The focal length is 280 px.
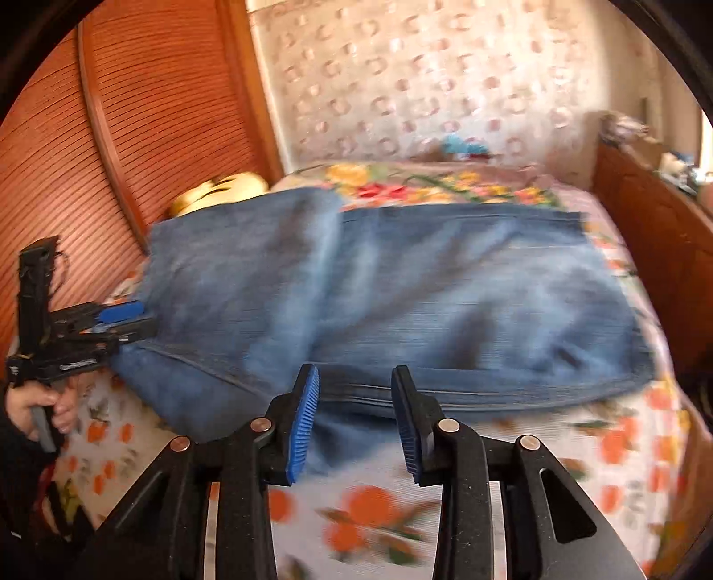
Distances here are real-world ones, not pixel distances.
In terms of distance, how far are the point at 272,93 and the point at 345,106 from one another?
618 mm

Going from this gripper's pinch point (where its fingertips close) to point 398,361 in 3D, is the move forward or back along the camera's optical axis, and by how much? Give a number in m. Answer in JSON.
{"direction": "forward", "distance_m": 0.046}

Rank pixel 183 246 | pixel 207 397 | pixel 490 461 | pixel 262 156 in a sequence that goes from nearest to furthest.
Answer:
pixel 490 461, pixel 207 397, pixel 183 246, pixel 262 156

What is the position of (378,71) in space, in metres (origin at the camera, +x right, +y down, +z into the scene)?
(0.156, -1.519, 1.352)

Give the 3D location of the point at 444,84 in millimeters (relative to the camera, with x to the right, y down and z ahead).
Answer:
(569, -1397, 1296)

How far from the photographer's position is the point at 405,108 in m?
1.505

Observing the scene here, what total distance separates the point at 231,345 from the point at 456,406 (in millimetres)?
151

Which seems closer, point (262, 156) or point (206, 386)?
point (206, 386)

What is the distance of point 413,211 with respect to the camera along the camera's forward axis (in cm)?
29.4

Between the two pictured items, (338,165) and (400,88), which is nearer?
(338,165)

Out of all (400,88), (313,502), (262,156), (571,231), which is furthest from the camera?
(400,88)

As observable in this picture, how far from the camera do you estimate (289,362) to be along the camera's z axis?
177mm

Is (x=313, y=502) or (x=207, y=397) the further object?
(x=207, y=397)

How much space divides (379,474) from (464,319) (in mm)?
118

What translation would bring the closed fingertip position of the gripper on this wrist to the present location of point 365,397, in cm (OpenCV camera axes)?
(0.5, 1.4, 1.8)

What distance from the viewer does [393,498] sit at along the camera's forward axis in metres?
0.127

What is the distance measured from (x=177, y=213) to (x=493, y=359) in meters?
0.898

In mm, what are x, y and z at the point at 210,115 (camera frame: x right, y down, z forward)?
(-558, -730, 793)

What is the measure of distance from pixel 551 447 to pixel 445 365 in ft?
0.304

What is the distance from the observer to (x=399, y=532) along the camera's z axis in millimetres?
111

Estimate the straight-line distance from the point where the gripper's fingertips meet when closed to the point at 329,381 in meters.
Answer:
0.033

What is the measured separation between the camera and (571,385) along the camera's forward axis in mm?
128

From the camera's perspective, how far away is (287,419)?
0.081 m

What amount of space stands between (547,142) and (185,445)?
207.1 cm

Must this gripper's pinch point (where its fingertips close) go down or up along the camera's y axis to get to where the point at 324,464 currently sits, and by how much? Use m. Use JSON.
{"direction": "down", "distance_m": 0.055}

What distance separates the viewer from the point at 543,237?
244 millimetres

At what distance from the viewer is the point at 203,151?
2.703ft
